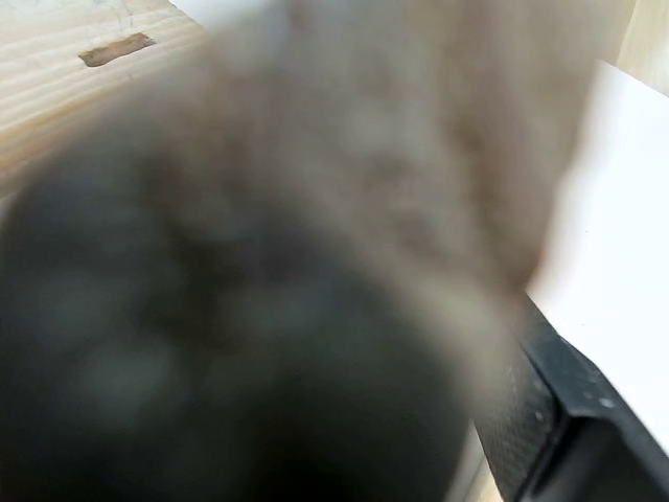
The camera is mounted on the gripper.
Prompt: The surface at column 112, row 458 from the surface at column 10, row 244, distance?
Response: 6.4 centimeters.

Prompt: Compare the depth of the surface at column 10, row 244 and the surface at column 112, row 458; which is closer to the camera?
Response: The surface at column 112, row 458.

